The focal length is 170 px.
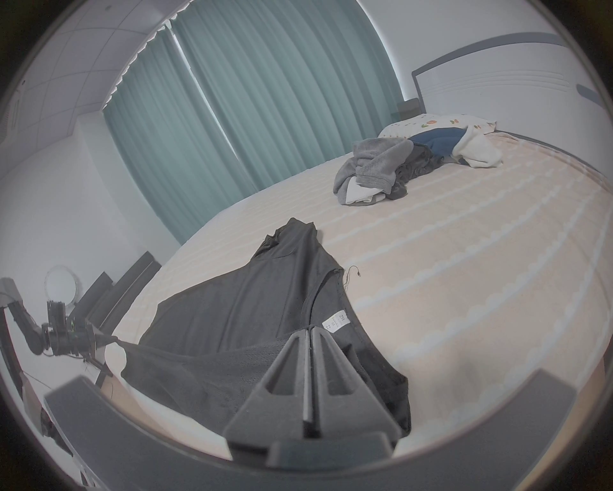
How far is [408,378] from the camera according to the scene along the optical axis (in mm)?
109

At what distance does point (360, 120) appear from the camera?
50.40 inches

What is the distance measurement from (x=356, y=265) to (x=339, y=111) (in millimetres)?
1576

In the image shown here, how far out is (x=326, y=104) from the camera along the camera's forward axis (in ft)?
3.88

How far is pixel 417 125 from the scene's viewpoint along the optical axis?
751mm

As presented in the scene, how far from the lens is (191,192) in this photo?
5.660 feet

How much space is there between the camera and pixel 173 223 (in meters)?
2.01

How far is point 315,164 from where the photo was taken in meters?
1.48

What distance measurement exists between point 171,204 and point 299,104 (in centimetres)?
202.6

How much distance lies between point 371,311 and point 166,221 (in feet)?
9.44

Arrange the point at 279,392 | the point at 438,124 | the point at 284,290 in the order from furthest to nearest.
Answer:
the point at 438,124, the point at 284,290, the point at 279,392

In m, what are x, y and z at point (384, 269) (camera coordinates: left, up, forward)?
(-0.113, -0.034, 0.224)

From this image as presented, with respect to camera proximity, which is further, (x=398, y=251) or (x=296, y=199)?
(x=296, y=199)

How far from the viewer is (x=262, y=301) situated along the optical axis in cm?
26.5

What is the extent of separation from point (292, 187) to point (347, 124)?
37.48 inches

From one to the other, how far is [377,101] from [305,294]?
1.84 m

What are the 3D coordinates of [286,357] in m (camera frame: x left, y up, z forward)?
(0.009, -0.051, 0.067)

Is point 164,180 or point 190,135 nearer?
point 190,135

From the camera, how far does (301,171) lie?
5.007 feet

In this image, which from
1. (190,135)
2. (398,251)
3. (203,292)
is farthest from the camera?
(190,135)

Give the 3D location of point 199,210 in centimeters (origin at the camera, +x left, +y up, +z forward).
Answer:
(137.1, 44.5, 186.8)

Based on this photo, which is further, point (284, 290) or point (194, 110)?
point (194, 110)

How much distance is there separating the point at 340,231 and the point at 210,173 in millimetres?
1849
